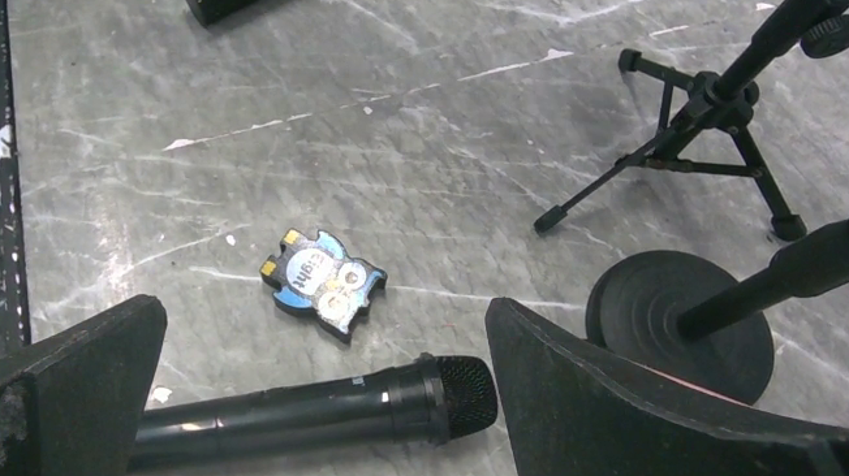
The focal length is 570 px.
Seen from the camera, the round-base stand at pixel (655, 282) lies at a depth of 0.354 metres.
In the gripper's forward direction, the gap from the tips to the tripod stand at pixel (809, 21) measures 0.167 metres.
The estimated depth of the all-black microphone at pixel (426, 399) from the camera is 0.297 metres.
The side of the gripper that the all-black microphone at pixel (426, 399) is on is the right.
